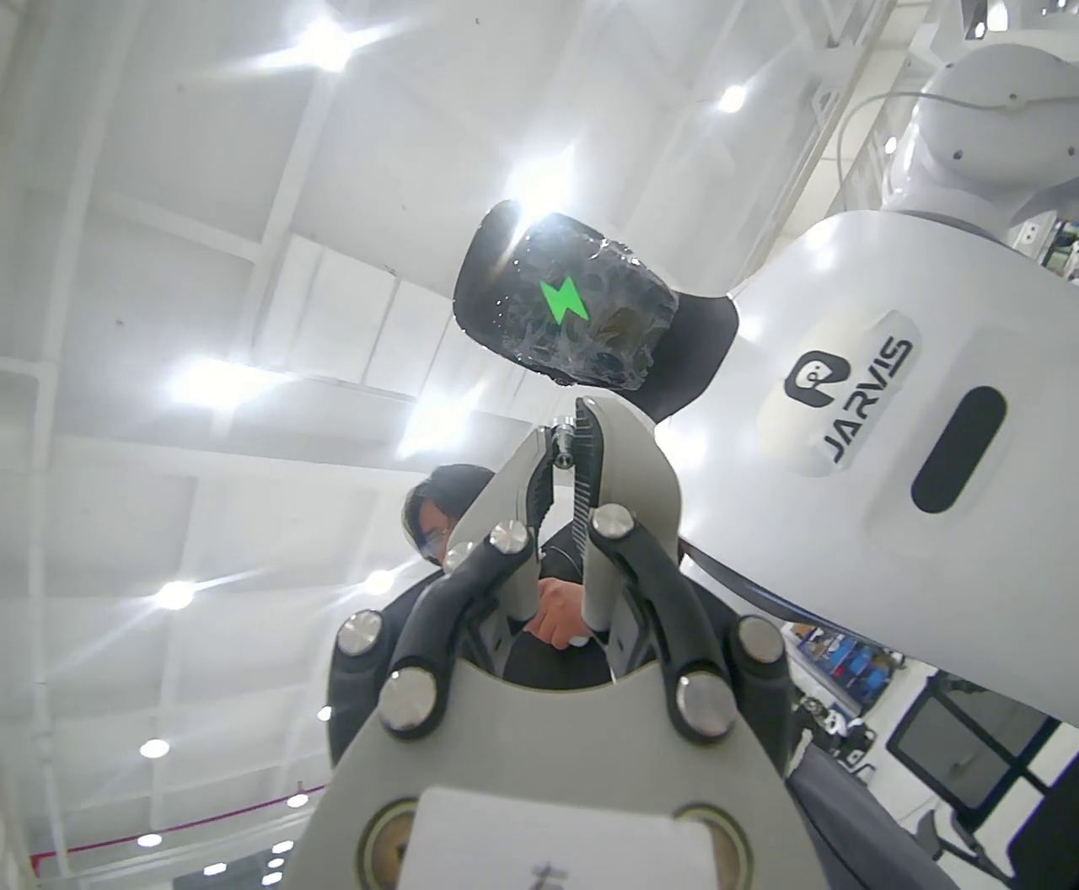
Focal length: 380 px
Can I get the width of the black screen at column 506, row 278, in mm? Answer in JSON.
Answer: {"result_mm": 156}
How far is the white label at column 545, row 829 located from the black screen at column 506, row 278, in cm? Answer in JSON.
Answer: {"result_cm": 38.9}
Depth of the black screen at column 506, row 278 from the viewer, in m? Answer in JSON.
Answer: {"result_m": 0.379}
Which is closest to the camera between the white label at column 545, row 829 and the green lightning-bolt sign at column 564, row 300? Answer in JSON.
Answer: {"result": "white label"}
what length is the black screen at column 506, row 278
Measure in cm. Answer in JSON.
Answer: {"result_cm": 22.3}
